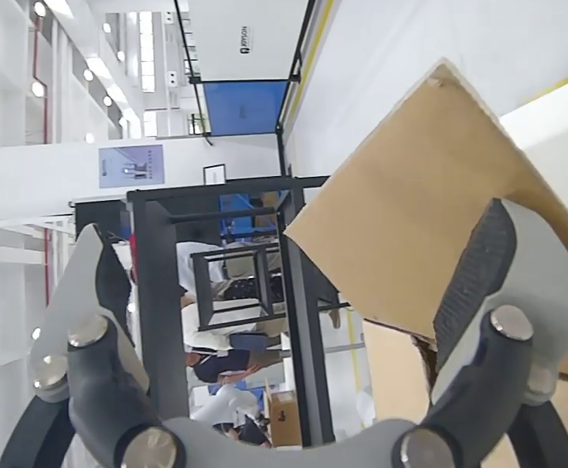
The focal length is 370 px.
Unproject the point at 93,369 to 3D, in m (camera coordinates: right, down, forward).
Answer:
(-0.037, 0.026, 0.077)

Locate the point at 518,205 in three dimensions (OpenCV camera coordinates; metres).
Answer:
(0.059, -0.006, 0.090)

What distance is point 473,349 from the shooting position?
73 millimetres

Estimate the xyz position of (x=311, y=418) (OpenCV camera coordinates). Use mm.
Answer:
(60, 425, 925)

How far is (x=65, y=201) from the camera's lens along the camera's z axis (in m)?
3.165

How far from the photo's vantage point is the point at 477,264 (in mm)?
88

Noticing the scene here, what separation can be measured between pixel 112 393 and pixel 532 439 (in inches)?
3.22

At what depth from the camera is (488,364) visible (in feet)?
0.226

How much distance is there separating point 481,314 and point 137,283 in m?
0.719

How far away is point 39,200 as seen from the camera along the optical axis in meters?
3.113

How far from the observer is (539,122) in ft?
1.021

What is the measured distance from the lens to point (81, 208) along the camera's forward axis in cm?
328.2

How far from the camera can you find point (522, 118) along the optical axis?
1.085ft

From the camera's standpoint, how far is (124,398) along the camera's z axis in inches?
2.88
